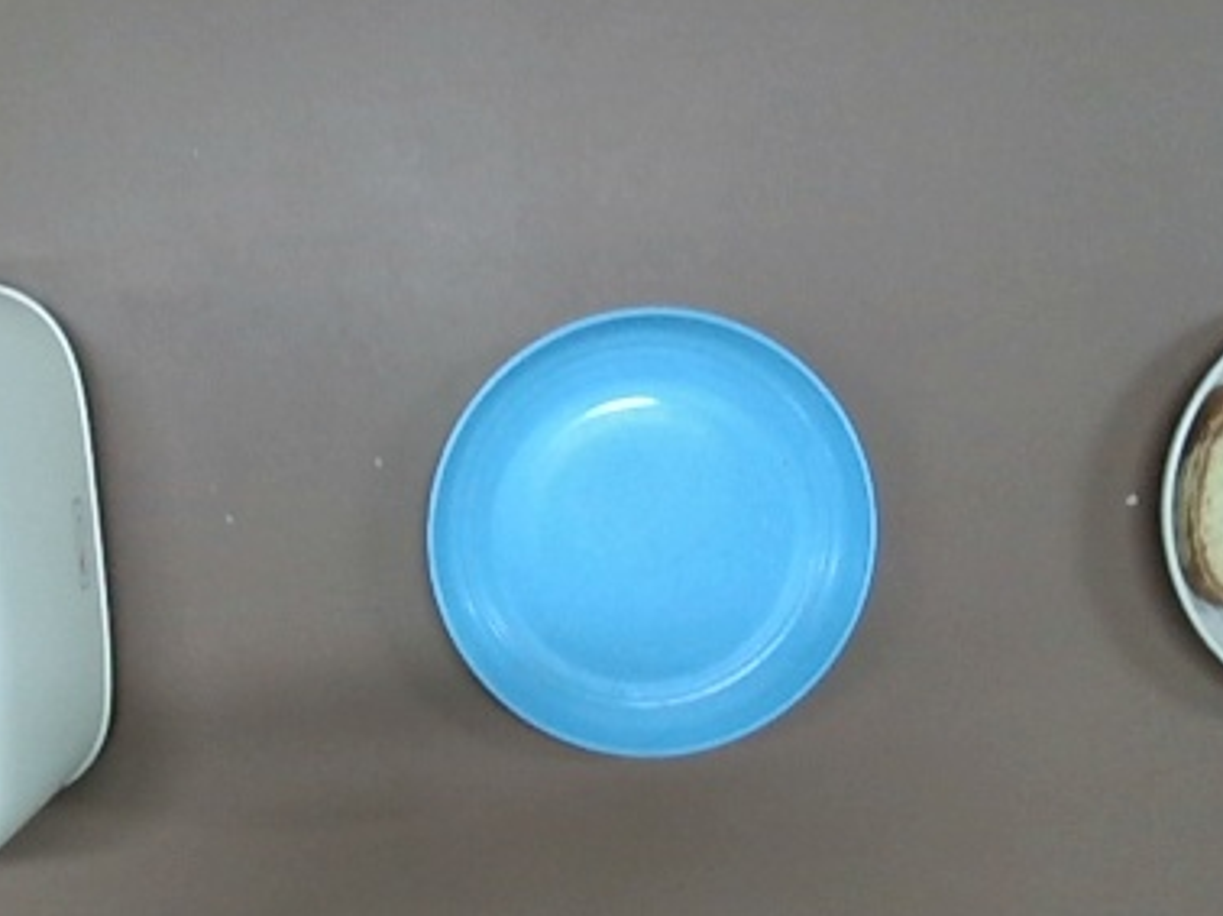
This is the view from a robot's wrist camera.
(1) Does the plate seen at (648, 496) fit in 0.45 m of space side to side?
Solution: Yes.
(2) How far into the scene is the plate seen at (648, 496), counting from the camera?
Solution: 22.4 in.
